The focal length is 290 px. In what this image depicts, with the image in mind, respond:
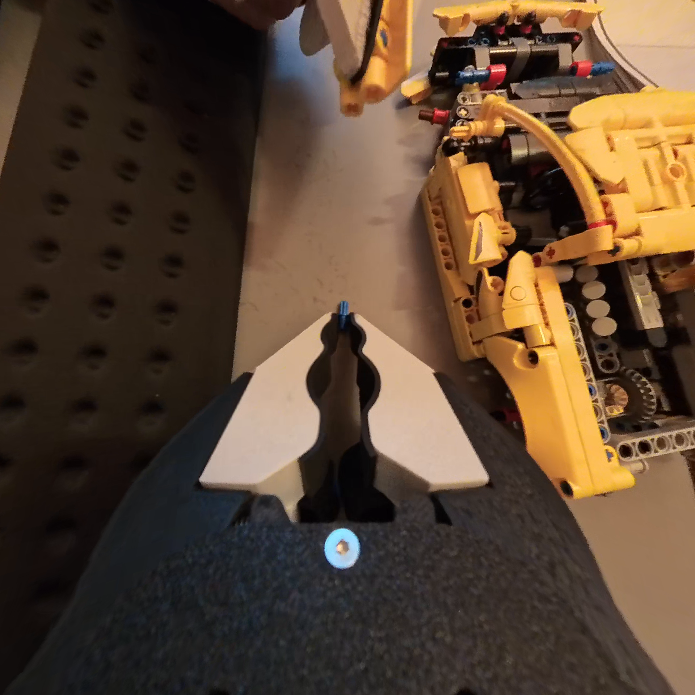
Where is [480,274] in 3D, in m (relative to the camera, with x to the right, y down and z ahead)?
(0.058, -0.032, 0.127)

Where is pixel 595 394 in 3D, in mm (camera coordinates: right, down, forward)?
(97, 18, 114)

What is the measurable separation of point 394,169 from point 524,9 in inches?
4.12

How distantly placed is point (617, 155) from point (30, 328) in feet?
0.75

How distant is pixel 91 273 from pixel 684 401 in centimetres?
26.9

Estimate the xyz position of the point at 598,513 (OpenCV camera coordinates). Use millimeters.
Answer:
(128, 85, 149)

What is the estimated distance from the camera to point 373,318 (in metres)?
0.16

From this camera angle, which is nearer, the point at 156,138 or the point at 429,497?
the point at 429,497

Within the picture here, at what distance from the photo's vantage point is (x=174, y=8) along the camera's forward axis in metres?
0.15

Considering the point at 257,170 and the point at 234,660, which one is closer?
the point at 234,660

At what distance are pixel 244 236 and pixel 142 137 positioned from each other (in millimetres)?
61

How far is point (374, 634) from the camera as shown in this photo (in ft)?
0.13

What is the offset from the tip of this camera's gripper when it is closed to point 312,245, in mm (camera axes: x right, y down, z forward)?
(-19, -41, 8)

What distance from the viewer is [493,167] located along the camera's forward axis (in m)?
0.14

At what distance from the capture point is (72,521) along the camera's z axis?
10.9 centimetres

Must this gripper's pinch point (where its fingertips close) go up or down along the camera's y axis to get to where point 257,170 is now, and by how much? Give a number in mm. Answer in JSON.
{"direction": "up", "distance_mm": 85}

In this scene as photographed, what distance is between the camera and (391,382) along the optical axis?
0.09 meters

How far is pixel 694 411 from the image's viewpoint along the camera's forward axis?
13.1 centimetres

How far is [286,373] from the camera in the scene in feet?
0.31

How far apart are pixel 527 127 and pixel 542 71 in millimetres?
100

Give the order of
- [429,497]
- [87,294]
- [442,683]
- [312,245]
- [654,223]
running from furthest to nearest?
[312,245] > [87,294] > [654,223] > [429,497] > [442,683]

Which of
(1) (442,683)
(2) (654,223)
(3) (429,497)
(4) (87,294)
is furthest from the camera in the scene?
(4) (87,294)

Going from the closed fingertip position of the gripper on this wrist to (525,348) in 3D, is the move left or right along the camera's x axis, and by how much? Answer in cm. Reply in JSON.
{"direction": "right", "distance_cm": 7.1}

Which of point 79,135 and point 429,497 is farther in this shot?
point 79,135

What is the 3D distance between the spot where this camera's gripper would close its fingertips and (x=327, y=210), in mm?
64

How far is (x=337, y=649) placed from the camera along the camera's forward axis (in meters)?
0.04
